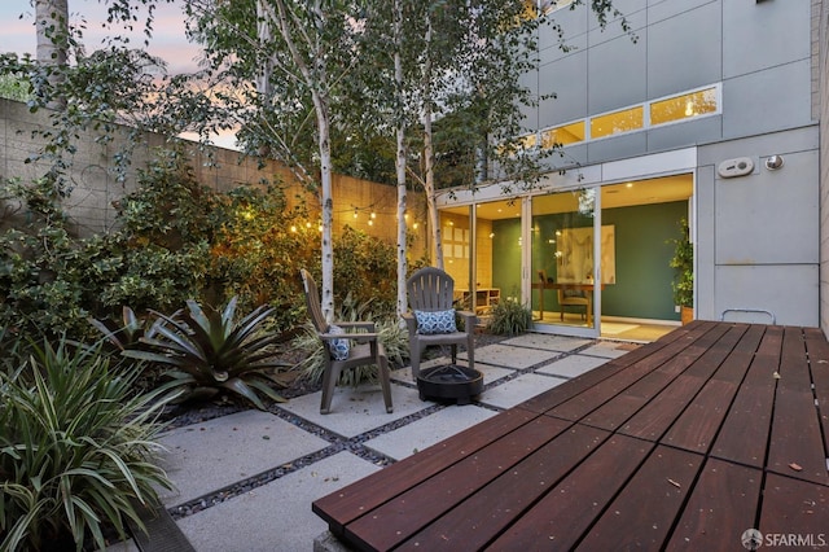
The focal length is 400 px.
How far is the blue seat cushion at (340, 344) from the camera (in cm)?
296.1
